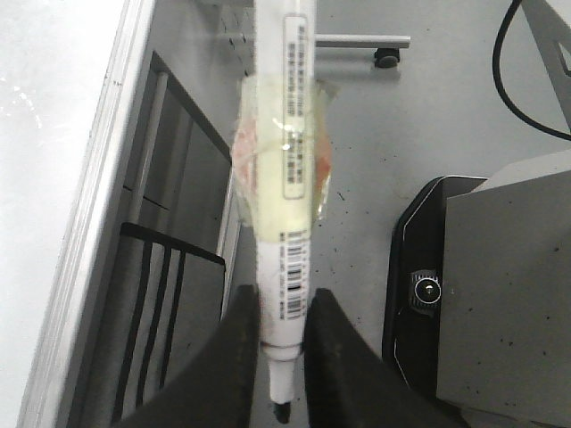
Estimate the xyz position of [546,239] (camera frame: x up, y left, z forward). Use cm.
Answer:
(-5.4, -32.3, 55.2)

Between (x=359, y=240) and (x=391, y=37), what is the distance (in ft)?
1.694

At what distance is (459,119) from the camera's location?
43.75 inches

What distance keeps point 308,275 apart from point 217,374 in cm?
4.7

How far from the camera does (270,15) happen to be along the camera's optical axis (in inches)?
4.00

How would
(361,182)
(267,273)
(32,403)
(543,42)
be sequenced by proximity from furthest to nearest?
1. (361,182)
2. (543,42)
3. (32,403)
4. (267,273)

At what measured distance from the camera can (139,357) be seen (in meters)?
0.407

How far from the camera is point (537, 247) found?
567 mm

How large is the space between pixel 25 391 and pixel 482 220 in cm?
66.4

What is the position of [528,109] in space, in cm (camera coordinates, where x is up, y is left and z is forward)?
(21.5, -59.9, 109.7)

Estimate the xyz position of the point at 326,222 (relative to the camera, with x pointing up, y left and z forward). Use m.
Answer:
(-0.065, -0.099, 1.089)

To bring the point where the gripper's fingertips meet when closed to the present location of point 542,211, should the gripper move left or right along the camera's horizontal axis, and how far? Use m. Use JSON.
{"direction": "right", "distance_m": 0.329}

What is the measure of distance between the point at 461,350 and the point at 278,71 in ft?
2.414

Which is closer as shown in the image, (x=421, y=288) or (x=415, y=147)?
(x=421, y=288)

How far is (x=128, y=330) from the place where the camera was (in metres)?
0.389

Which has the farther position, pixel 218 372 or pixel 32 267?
pixel 32 267

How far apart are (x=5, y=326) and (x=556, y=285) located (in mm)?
549

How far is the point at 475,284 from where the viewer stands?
705 mm

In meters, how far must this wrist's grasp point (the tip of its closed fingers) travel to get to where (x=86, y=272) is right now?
0.189

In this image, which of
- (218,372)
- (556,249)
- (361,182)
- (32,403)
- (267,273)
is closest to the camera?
(218,372)

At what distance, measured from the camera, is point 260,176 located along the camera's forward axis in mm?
110

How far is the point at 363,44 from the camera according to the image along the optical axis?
3.708 feet

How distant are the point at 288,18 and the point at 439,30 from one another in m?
1.224

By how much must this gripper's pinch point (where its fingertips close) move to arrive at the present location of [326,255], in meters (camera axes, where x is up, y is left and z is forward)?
(-0.111, -0.097, 0.952)

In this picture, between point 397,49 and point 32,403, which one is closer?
point 32,403

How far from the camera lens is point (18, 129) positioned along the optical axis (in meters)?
0.251

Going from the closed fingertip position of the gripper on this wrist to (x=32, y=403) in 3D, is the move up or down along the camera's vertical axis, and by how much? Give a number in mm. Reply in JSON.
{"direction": "down", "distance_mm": 79}
